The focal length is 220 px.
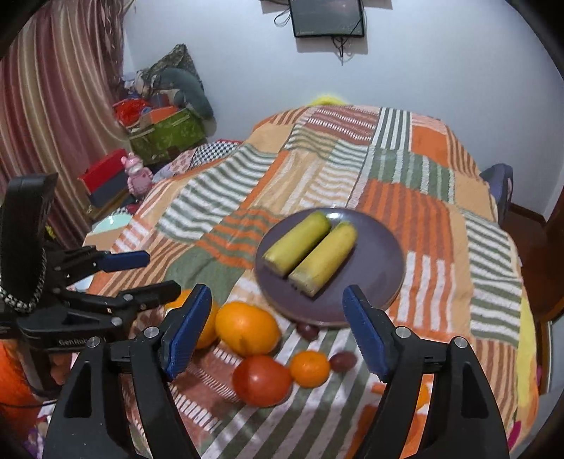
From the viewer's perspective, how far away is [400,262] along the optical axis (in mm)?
237

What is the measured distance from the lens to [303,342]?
0.672 ft

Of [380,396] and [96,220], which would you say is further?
[96,220]

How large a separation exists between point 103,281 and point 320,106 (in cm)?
70.6

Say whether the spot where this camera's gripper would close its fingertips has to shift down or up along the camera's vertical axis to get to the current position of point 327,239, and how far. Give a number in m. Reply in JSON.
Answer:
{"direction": "up", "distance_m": 0.030}

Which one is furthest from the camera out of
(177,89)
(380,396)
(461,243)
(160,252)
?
(177,89)

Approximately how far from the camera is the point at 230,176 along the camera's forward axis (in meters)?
0.45

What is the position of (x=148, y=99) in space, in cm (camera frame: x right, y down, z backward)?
(-95.9, -101.4, -119.6)

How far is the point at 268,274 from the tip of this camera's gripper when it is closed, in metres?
0.14

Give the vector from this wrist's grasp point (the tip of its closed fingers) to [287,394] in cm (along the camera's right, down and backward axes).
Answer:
(1.0, 11.1, -3.2)

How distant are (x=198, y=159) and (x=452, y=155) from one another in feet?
3.22

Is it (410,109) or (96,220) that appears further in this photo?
(410,109)

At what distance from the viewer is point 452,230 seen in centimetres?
26.7

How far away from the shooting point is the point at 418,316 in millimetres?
197

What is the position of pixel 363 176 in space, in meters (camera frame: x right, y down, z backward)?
(0.178, -0.116, -0.407)

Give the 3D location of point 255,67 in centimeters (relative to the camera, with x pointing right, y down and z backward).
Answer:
(-13.0, -107.5, -110.9)

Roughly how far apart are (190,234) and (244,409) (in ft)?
0.92

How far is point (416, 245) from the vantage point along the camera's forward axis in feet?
0.86

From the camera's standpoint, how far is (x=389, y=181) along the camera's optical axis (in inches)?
15.42

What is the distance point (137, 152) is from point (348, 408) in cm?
182.7

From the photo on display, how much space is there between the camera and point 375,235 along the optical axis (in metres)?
0.28

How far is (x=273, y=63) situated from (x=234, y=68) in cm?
28.7

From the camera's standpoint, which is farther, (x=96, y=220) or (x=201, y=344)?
(x=96, y=220)

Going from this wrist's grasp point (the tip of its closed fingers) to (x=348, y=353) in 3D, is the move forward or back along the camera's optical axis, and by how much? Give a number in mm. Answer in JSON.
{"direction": "forward", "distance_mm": 47}

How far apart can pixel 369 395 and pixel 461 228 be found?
0.30 meters

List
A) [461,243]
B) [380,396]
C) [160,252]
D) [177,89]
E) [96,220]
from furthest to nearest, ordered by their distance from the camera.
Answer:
[177,89] → [96,220] → [160,252] → [461,243] → [380,396]

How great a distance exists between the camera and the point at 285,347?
20.2cm
